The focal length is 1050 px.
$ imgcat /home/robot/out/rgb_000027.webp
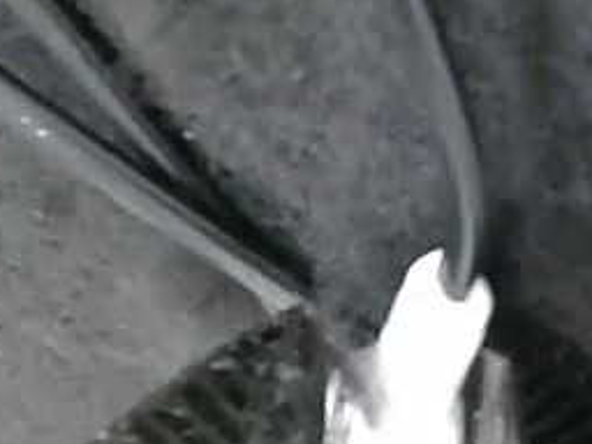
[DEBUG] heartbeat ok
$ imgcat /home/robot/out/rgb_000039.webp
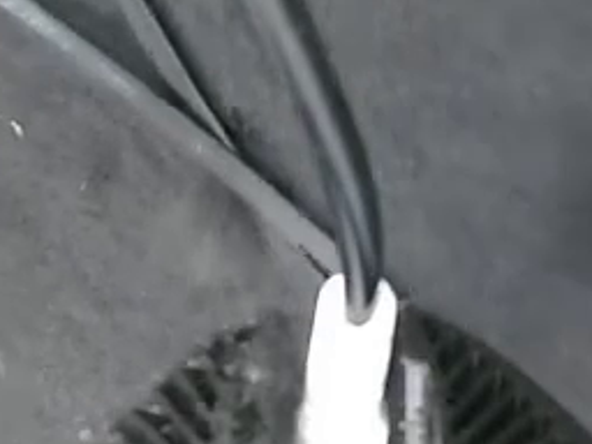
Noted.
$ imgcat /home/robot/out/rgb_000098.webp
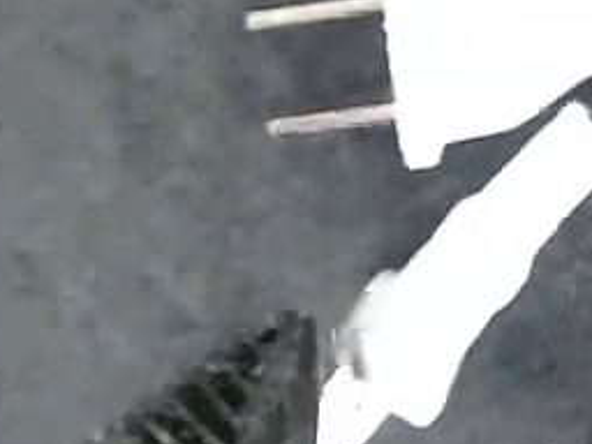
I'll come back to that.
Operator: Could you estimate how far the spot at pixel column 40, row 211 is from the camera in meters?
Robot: 0.146 m
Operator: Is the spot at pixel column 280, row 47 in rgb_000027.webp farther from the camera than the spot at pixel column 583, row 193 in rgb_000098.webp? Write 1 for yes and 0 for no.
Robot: 0
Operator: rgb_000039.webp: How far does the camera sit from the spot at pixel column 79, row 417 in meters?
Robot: 0.227 m
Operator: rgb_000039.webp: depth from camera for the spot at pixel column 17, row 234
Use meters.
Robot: 0.198 m
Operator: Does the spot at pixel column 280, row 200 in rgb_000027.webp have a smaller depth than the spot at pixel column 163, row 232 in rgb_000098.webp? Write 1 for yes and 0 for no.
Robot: 1
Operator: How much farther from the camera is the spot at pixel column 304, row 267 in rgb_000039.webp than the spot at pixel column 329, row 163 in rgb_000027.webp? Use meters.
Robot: 0.075 m
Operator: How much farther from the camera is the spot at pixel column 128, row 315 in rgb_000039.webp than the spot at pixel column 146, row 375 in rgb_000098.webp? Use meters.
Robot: 0.047 m
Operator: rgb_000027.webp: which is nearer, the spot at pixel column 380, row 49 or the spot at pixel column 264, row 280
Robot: the spot at pixel column 380, row 49
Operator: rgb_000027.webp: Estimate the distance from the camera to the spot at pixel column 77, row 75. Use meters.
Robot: 0.115 m
